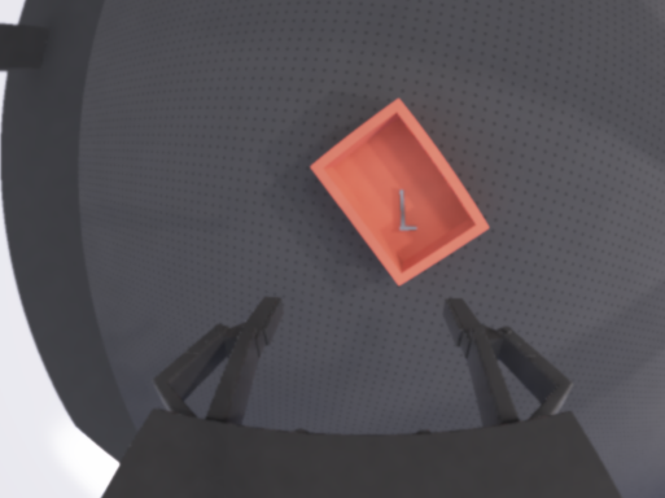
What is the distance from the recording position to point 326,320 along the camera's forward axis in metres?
0.31

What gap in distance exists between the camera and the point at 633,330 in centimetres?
21.8

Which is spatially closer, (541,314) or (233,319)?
(541,314)

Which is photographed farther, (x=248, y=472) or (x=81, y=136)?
(x=81, y=136)

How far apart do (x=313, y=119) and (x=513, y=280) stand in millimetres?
233

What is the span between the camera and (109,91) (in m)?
0.31

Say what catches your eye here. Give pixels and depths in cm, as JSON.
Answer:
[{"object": "hex key", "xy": [403, 213], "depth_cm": 25.2}, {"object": "tray", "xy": [381, 182], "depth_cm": 25.4}]

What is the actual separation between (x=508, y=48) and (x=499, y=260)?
190mm

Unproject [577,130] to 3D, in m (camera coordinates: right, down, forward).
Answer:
(0.209, -0.107, 0.194)

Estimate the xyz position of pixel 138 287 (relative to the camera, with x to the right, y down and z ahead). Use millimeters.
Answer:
(-280, 51, 381)

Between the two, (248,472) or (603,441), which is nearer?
(248,472)

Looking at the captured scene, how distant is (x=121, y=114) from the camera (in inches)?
12.33

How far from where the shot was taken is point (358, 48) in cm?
22.9

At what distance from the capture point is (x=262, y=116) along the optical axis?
10.55 inches

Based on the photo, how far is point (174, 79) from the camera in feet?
0.92

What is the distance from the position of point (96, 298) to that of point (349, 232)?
18.40 inches

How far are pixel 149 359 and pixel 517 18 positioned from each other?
64.4cm

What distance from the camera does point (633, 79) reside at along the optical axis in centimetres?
15.8
